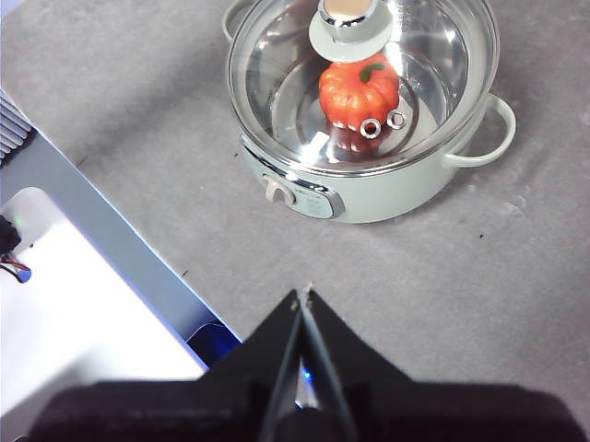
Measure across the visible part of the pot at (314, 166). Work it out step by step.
Real size ≈ 24.3 cm
Opposite edges: (235, 111), (512, 111)
Size in the image = 512 - 235 = 277 px
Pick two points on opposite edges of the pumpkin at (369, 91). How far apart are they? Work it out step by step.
Real size ≈ 8.0 cm
Opposite edges: (319, 102), (398, 85)
Size in the image = √((398 - 319)² + (102 - 85)²) = 81 px
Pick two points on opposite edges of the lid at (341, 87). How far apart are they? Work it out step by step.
Real size ≈ 23.1 cm
Opposite edges: (230, 87), (489, 87)
Size in the image = 489 - 230 = 259 px
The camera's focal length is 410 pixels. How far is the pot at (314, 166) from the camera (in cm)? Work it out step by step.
Depth = focal length × real size / size in the image = 410 × 24.3 / 277 = 36.0 cm
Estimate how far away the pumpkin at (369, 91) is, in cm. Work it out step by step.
Depth = focal length × real size / size in the image = 410 × 8.0 / 81 = 40.5 cm
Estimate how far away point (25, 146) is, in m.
1.49
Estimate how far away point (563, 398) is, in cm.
37.9
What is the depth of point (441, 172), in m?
0.38
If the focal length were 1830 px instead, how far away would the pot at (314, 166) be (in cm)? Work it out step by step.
Depth = focal length × real size / size in the image = 1830 × 24.3 / 277 = 160.5 cm
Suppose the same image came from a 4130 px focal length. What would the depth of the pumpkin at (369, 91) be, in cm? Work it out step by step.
Depth = focal length × real size / size in the image = 4130 × 8.0 / 81 = 407.9 cm
